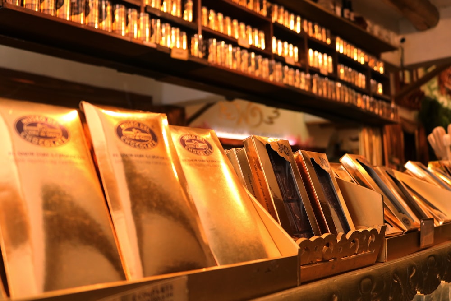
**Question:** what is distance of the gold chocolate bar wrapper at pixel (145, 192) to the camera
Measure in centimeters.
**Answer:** 69.7

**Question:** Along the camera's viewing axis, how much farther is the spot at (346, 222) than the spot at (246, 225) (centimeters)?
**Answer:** 15.7

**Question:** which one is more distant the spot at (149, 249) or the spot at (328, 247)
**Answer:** spot at (328, 247)

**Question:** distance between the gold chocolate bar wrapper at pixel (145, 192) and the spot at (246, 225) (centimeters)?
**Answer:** 13.2

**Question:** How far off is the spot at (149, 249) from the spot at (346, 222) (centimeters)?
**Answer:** 34.8

